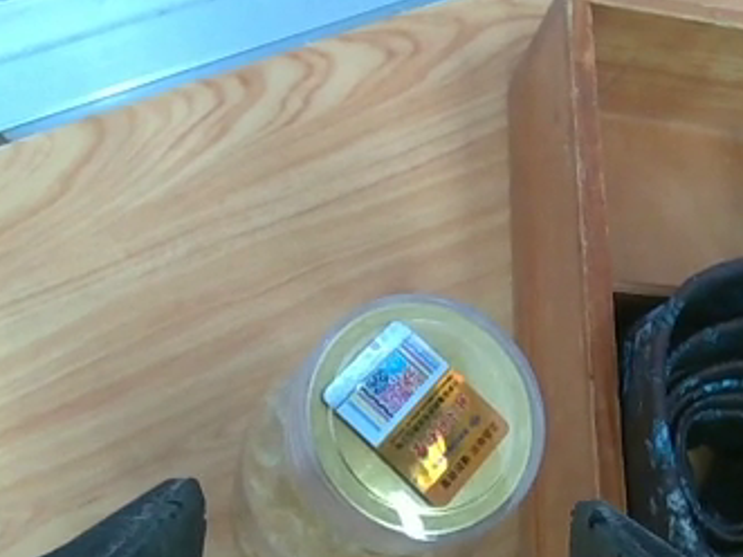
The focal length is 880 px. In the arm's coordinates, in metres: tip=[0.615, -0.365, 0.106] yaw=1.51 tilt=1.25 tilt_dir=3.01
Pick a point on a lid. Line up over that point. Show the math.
Lid: pixel (468, 342)
Spot straight below the gripper: (384, 510)
Gap right in the picture ≈ 0.009 m
Gap up in the picture ≈ 0.023 m
Picture right, in the arm's axes = (cos(yaw), sin(yaw)) = (cos(1.51), sin(1.51)) = (0.061, 0.998)
Picture up, in the arm's axes = (-sin(yaw), cos(yaw)) = (-0.998, 0.061)
Move = gap right × picture right + gap up × picture up = 0.009 × (0.061, 0.998) + 0.023 × (-0.998, 0.061) = (-0.022, 0.010) m
Goal = tip + move = (0.615, -0.365) + (-0.022, 0.010) = (0.593, -0.355) m
Distance to move = √((-0.022)² + 0.010²) = 0.024 m
Already lined up (within 0.02 m)? 0.024 ≥ 0.02, so no
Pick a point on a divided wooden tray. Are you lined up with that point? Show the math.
Divided wooden tray: pixel (685, 135)
Spot straight below the gripper: (384, 510)
Gap right in the picture ≈ 0.106 m
Gap up in the picture ≈ 0.146 m
Picture right, in the arm's axes = (cos(yaw), sin(yaw)) = (cos(1.51), sin(1.51)) = (0.061, 0.998)
Picture up, in the arm's axes = (-sin(yaw), cos(yaw)) = (-0.998, 0.061)
Move = gap right × picture right + gap up × picture up = 0.106 × (0.061, 0.998) + 0.146 × (-0.998, 0.061) = (-0.139, 0.115) m
Goal = tip + move = (0.615, -0.365) + (-0.139, 0.115) = (0.476, -0.250) m
Distance to move = √((-0.139)² + 0.115²) = 0.180 m
Lined up (within 0.02 m)? 0.180 ≥ 0.02, so no
